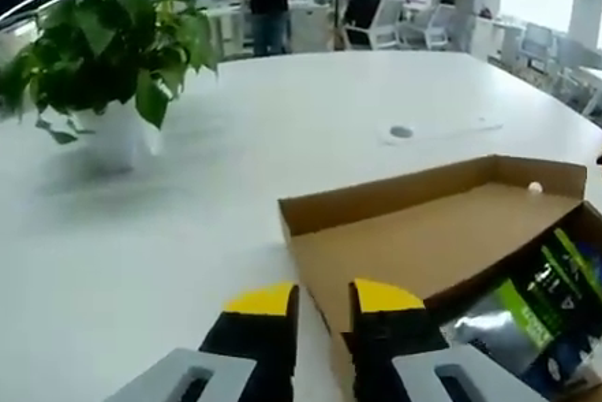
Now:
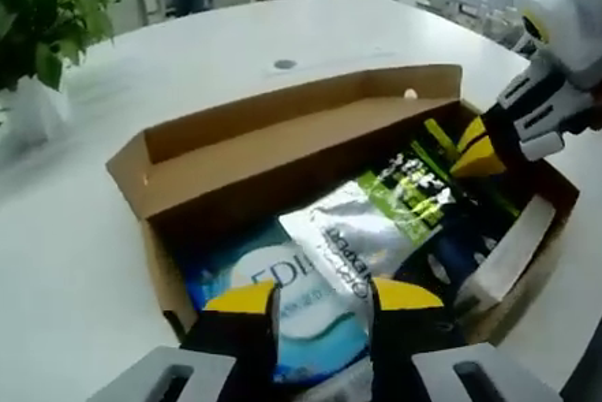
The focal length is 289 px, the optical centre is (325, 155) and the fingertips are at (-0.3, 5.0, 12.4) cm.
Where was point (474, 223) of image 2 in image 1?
[583, 324]
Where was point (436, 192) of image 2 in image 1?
[559, 298]
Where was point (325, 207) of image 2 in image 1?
[470, 318]
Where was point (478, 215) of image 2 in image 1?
[586, 316]
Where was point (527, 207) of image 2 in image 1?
out of view
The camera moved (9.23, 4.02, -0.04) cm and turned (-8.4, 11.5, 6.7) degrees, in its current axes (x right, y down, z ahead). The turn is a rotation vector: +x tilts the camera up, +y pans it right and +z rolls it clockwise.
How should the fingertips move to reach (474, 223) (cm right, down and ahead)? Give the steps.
Same point in image 1: (583, 324)
Lens distortion: too large to triangulate
Depth by eye ≈ 19.5 cm
Right of the camera ≈ 11.4 cm
Down from the camera ≈ 5.2 cm
From the fingertips = (right, down, depth) − fingertips = (11.4, 5.2, 19.5) − (-0.3, 5.0, 12.4) = (11.7, 0.2, 7.1) cm
Between the fingers? no
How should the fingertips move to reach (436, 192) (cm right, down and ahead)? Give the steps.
Same point in image 1: (559, 298)
Lens distortion: too large to triangulate
Depth by eye ≈ 21.1 cm
Right of the camera ≈ 8.6 cm
Down from the camera ≈ 2.9 cm
From the fingertips = (right, down, depth) − fingertips = (8.6, 2.9, 21.1) − (-0.3, 5.0, 12.4) = (8.9, -2.1, 8.7) cm
Between the fingers? no
